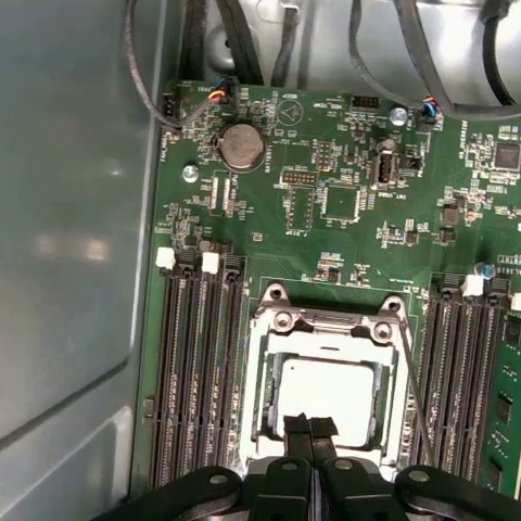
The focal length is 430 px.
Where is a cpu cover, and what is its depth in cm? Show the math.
Pixel: (330, 322)
Endpoints: (244, 372), (407, 392)
Span in pixels = √((407 − 244)² + (392 − 372)²) = 164 px
True span ≈ 7.8 cm
Depth = focal length × true span ÷ span in pixels = 430 × 7.8 ÷ 164 = 20.5 cm
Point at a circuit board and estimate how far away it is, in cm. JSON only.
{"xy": [371, 218], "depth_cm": 20.2}
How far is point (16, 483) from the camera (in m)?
0.13
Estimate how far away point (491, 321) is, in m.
0.20
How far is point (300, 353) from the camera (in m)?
0.20
